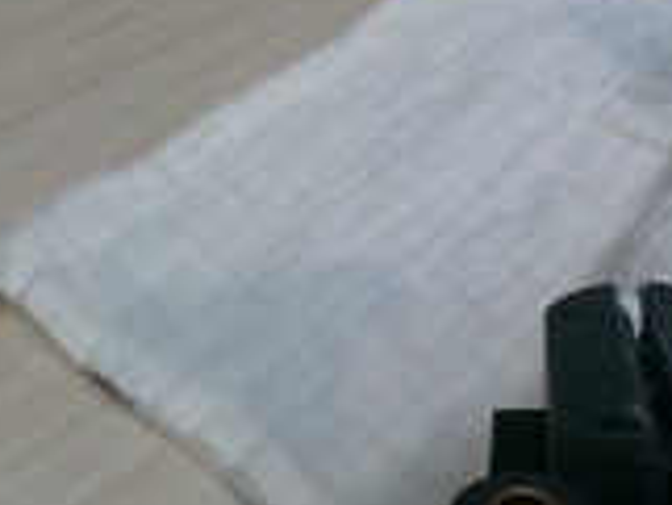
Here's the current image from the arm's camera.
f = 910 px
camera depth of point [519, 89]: 0.276m
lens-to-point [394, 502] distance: 0.194m
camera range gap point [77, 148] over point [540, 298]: 0.050m
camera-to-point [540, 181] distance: 0.250m
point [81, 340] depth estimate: 0.231m
